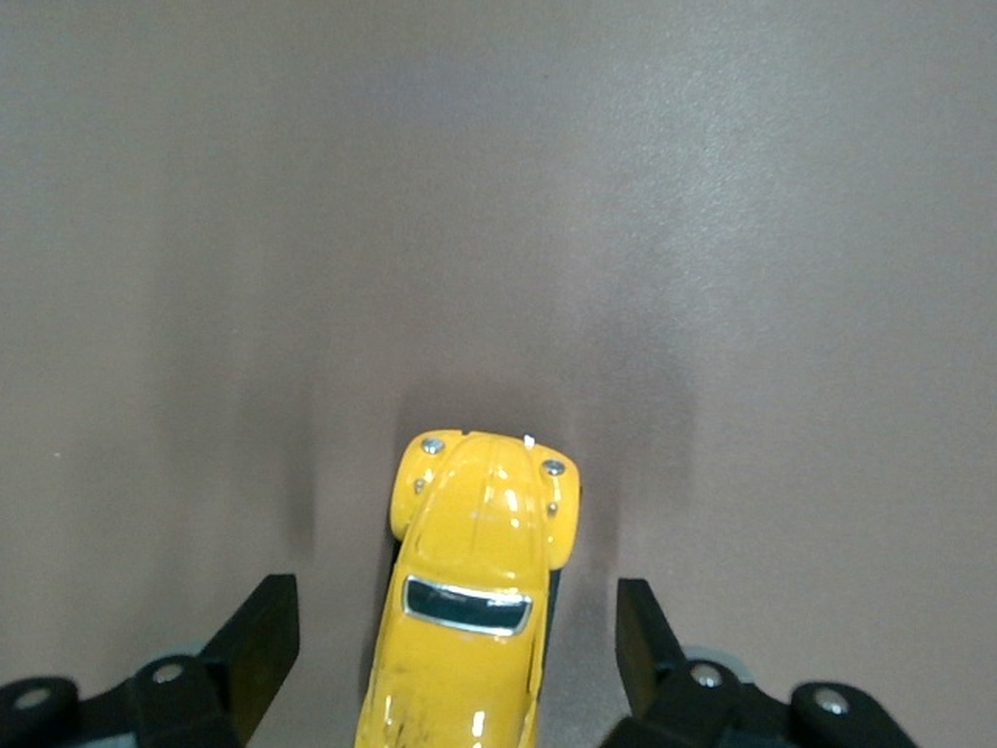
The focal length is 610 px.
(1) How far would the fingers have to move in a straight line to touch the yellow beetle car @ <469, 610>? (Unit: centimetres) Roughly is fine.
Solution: 3 centimetres
